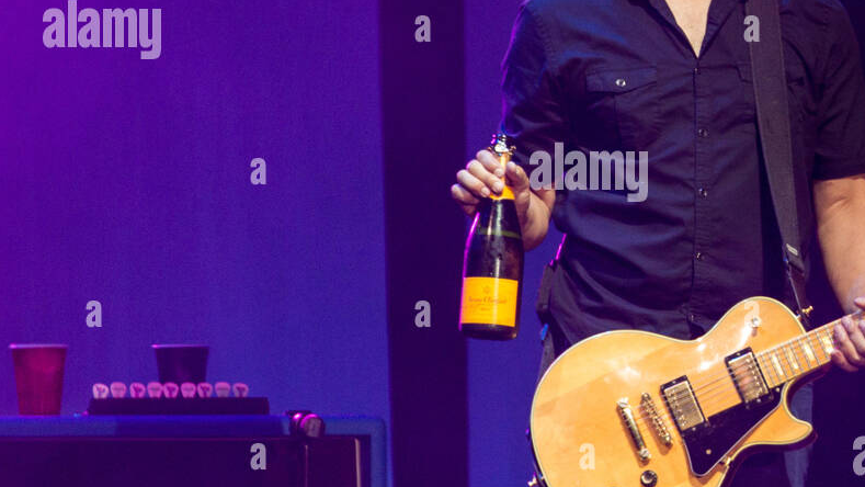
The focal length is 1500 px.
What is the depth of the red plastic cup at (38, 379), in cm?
353.9
